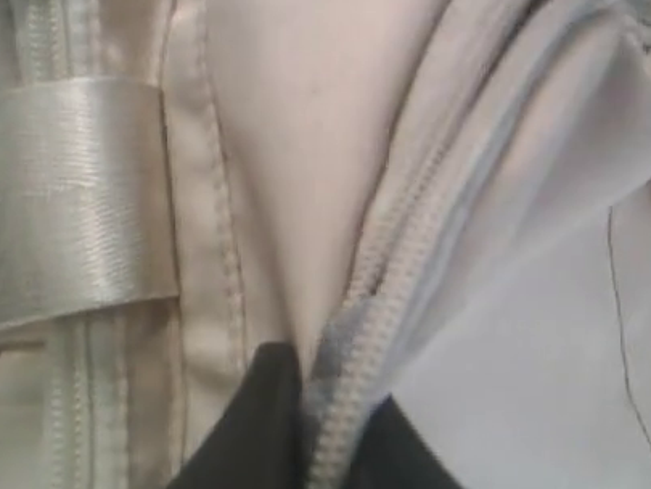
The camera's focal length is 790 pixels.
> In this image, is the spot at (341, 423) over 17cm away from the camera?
no
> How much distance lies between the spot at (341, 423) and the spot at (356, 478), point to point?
1cm
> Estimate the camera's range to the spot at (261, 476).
8cm
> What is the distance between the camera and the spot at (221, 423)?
9cm
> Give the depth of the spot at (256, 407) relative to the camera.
10cm
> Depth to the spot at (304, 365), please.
11cm
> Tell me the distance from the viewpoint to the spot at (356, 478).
8cm
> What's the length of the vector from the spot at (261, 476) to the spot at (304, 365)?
3cm
